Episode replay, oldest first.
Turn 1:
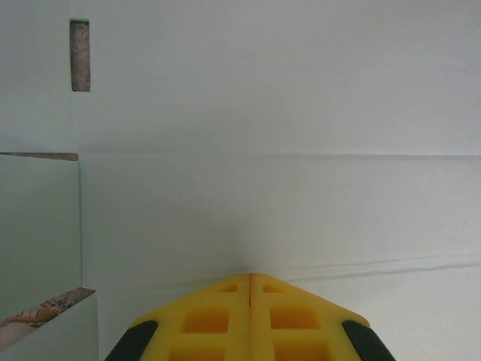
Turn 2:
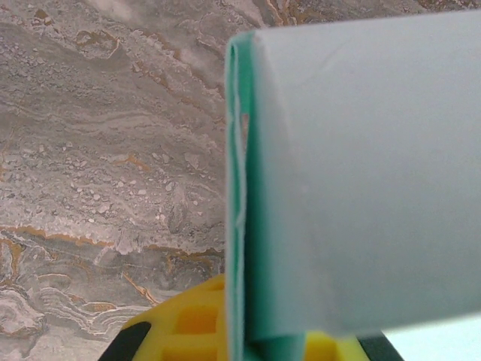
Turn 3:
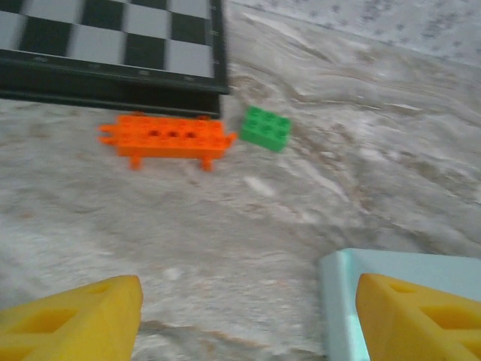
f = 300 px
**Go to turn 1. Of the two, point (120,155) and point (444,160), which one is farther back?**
Point (444,160).

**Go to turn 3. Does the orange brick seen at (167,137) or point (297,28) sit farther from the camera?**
Point (297,28).

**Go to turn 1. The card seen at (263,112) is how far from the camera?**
Around 9.5 cm.

